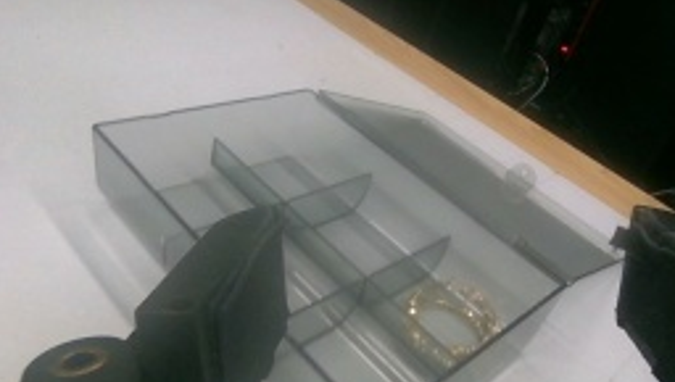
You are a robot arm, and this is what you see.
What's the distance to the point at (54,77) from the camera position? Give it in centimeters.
Roughly 37.3 cm from the viewpoint.
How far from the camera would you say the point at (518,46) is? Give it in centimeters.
Maybe 180.9 cm.
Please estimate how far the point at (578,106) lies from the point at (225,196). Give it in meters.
1.824 m
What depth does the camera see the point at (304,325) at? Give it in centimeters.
Its depth is about 24.7 cm.
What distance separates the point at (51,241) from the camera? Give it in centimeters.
Roughly 26.4 cm.
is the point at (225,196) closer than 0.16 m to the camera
No
